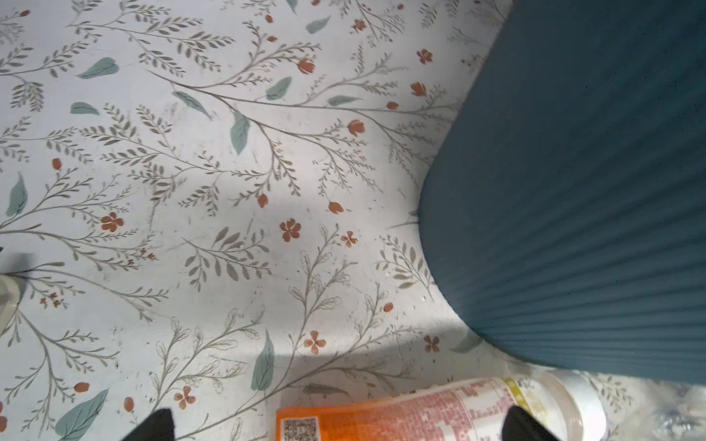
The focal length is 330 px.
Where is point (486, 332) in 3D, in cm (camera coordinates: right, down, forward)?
(9.2, 7.4, 23.4)

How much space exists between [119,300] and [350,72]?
25.7cm

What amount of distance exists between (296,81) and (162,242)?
0.563 feet

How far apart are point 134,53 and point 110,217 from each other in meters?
0.145

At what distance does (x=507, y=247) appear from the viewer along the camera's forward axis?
0.581ft

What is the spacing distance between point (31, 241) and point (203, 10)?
0.236m

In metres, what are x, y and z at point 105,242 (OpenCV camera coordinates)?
(-0.176, 0.015, 0.226)

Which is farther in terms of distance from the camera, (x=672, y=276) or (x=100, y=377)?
(x=100, y=377)

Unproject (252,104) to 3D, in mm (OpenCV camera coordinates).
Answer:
(-87, -93, 287)

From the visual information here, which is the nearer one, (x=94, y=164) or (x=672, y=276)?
(x=672, y=276)

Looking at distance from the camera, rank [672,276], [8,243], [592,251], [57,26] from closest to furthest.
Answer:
[672,276]
[592,251]
[8,243]
[57,26]

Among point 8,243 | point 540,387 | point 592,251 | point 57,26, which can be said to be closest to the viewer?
point 592,251

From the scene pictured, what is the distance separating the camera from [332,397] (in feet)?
0.703

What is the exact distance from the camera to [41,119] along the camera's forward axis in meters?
0.252

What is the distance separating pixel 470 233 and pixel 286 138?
0.164 metres

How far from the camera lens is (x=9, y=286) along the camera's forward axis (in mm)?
196

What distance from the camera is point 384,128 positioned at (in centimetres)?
29.9

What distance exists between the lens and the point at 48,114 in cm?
25.4

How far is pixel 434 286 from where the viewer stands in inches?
9.95

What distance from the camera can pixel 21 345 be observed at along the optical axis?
0.642 feet

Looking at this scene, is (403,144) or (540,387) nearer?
(540,387)

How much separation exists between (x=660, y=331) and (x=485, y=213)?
0.085 meters

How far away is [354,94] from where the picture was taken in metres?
0.308
